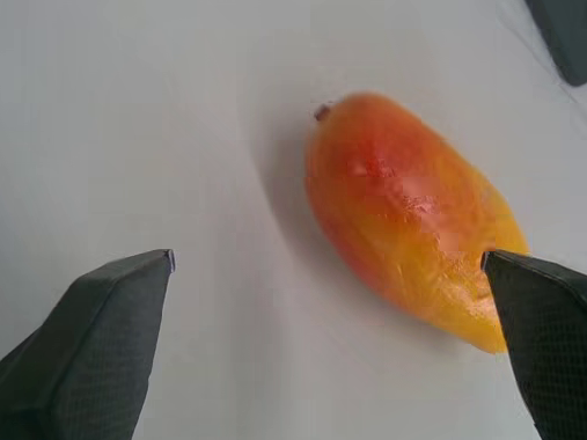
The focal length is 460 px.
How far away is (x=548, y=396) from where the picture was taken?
2.89 inches

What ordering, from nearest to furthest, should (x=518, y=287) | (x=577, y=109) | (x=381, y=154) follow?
1. (x=518, y=287)
2. (x=381, y=154)
3. (x=577, y=109)

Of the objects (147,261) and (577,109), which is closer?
(147,261)

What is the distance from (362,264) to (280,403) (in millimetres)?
62

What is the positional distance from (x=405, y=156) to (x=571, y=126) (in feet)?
0.629

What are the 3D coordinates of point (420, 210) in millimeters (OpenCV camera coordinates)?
(42, -3, 149)

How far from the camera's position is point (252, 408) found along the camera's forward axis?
165 mm

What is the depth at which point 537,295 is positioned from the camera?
0.078 metres

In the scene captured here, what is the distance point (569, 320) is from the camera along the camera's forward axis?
6.8cm

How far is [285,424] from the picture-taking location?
0.169 metres

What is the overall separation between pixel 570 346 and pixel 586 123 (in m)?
0.275

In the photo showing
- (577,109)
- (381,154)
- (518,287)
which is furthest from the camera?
(577,109)

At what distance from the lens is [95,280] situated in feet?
0.241

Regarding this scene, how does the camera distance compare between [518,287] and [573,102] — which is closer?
[518,287]

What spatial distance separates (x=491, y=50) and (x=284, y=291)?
19.3 cm

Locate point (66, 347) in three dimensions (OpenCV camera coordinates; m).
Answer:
(-0.030, 0.017, 0.060)

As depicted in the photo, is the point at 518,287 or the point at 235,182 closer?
the point at 518,287

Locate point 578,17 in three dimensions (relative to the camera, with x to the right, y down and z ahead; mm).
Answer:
(179, -127, 283)

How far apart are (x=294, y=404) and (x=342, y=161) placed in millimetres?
93

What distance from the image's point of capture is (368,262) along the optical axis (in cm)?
15.6

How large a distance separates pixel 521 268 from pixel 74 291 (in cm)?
7.8

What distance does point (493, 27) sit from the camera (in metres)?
0.269

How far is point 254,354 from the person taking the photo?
170mm
